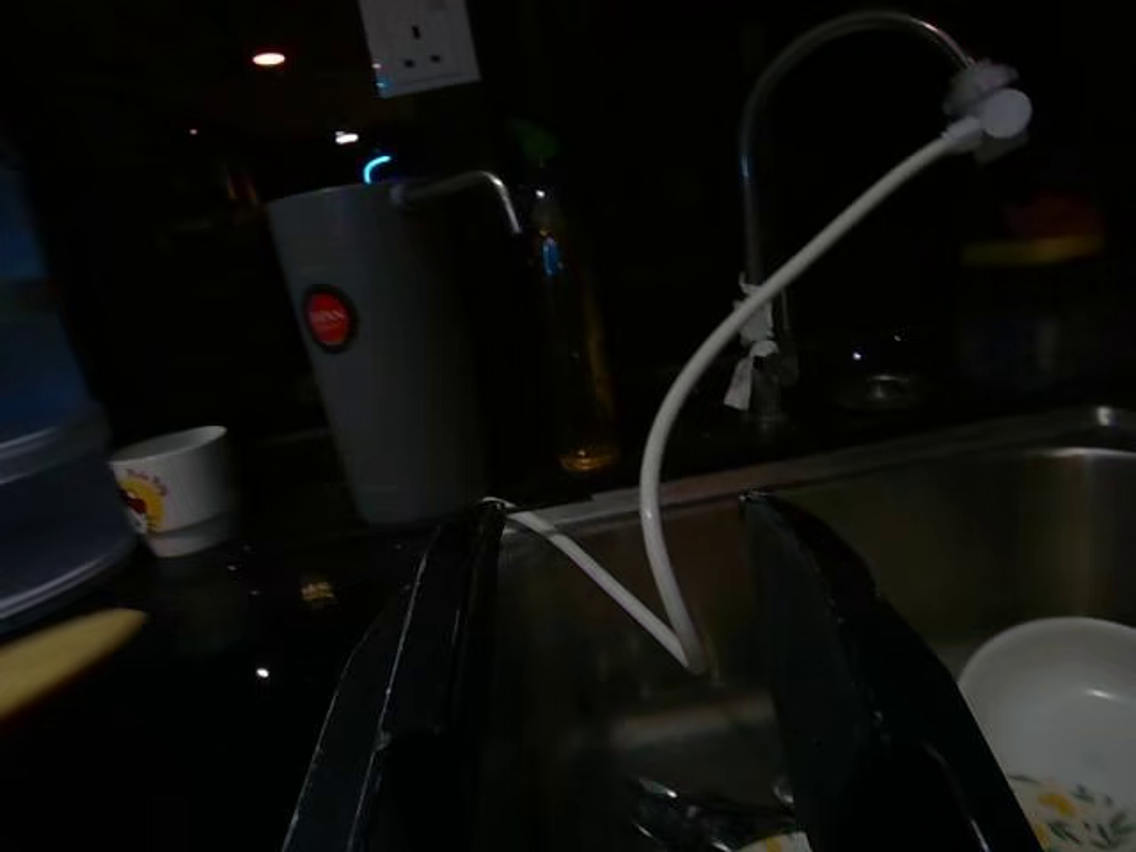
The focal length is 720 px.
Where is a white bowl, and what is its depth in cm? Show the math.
Position in the image: (1048, 687)
Endpoints: (1047, 620), (1047, 778)
Apparent span = 778 - 620 = 158 px
Physical span ≈ 10.6 cm
Distance = focal length × physical span / apparent span = 720 × 10.6 / 158 = 48.3 cm
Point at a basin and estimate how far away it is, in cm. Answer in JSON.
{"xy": [996, 524], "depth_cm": 54.9}
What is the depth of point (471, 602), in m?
0.078
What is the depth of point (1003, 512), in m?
0.547
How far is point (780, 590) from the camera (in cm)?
9.4
